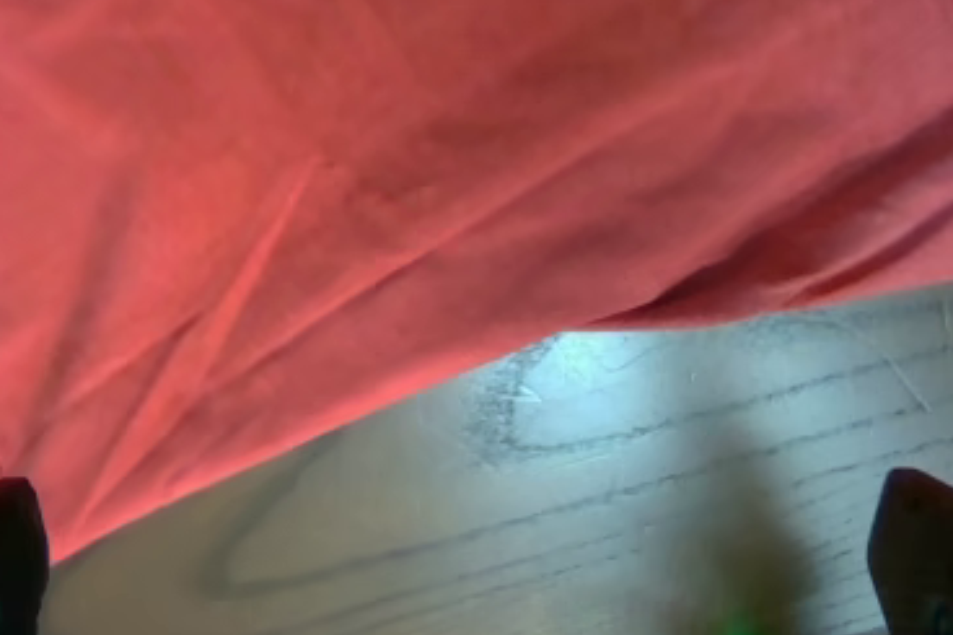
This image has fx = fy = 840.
Verify: TCP axis passes within 30 millimeters of the red cloth at x=203, y=94.
No.

What's the z-distance of the red cloth at x=203, y=94 from the camera? Measure in millimeters.
~246 millimeters.

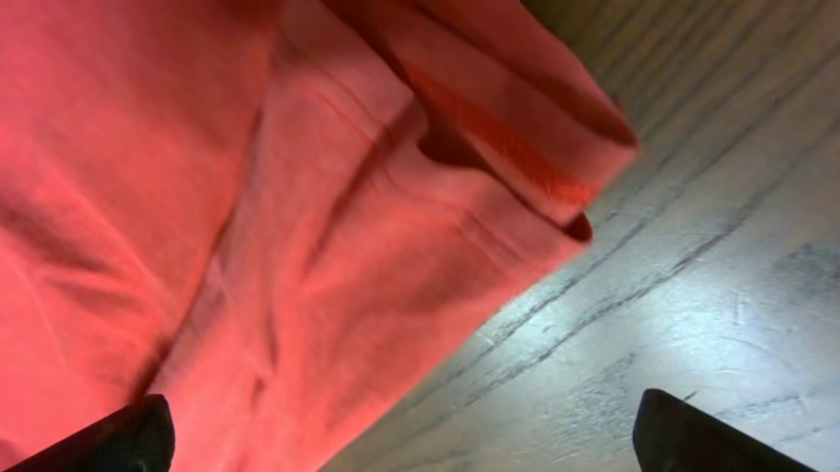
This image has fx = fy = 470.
Verify: TCP axis passes within 20 millimeters of the red cloth at x=267, y=183.
No.

What's the z-distance of the red cloth at x=267, y=183 from the camera? Measure in millimeters.
~149 millimeters.

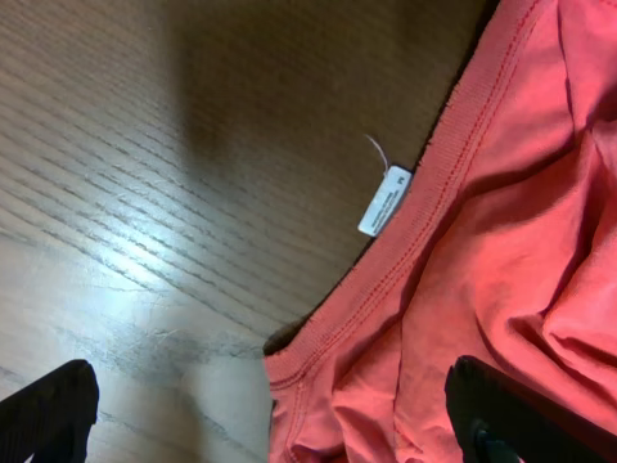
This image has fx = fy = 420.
Verify: TCP axis passes within 50 millimeters of the red cloth at x=517, y=272.
No.

What's the z-distance of the white tag at x=388, y=197 from the camera? Measure in millimeters.
~183 millimeters.

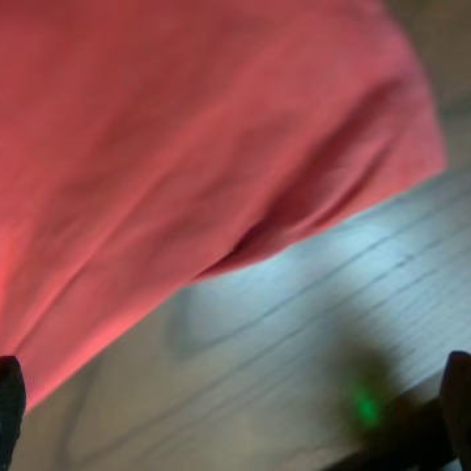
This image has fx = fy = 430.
Verify: TCP axis passes within 50 millimeters of the red cloth at x=83, y=149.
No.

What's the z-distance of the red cloth at x=83, y=149 from the camera? Measure in millimeters.
~186 millimeters.

